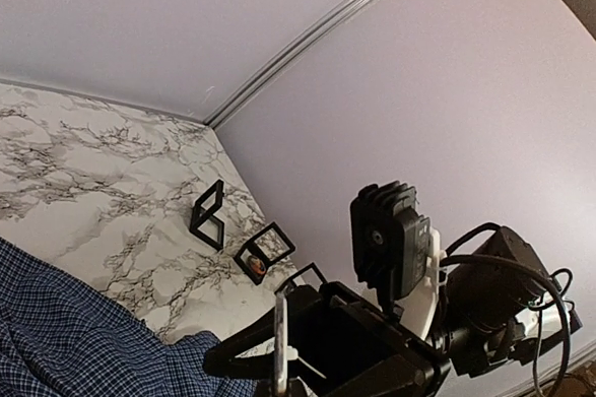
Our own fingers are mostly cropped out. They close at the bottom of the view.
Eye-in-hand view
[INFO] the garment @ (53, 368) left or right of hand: Left
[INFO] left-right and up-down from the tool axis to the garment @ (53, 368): Left 16 centimeters, then down 9 centimeters
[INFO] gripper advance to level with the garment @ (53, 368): 7 centimeters
